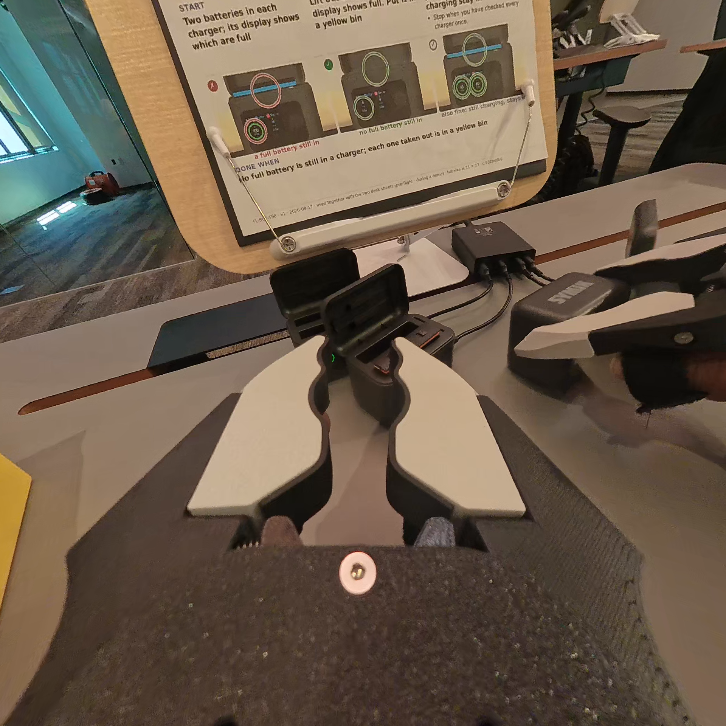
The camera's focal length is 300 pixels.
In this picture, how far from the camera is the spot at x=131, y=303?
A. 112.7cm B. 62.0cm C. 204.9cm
C
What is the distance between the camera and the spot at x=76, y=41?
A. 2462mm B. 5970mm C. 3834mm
C
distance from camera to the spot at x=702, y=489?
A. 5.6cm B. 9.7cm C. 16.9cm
C
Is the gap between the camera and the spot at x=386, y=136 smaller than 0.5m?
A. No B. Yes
B
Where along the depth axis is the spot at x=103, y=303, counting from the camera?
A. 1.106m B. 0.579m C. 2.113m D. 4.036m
C
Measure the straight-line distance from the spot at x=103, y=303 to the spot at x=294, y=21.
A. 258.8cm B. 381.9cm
A
